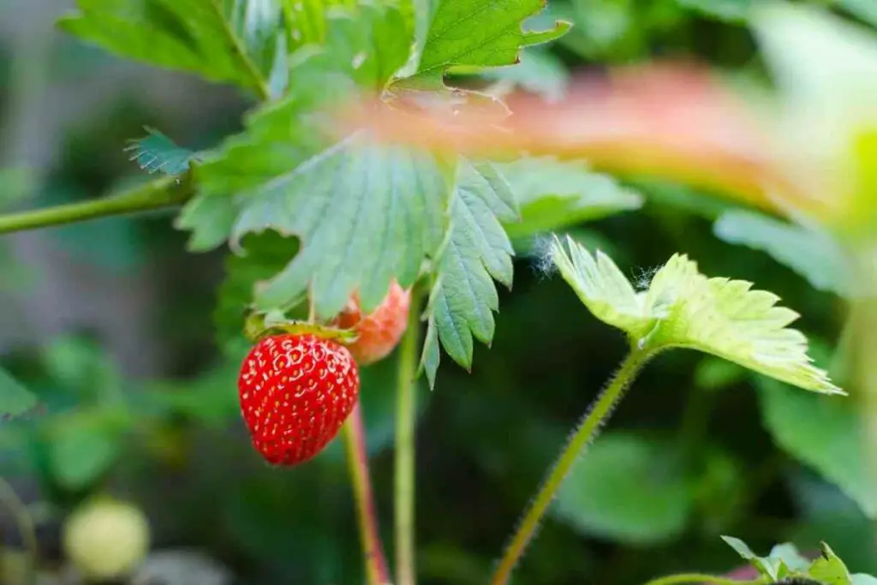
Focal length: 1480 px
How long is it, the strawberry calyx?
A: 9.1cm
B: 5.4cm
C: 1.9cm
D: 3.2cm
C
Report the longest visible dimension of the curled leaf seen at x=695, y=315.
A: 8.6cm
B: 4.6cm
B
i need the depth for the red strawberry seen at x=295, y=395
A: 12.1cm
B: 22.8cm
B
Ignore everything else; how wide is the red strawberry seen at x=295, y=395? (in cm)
1.8cm.
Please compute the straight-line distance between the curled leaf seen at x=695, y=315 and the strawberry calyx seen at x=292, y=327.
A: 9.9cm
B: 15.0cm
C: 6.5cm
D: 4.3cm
C
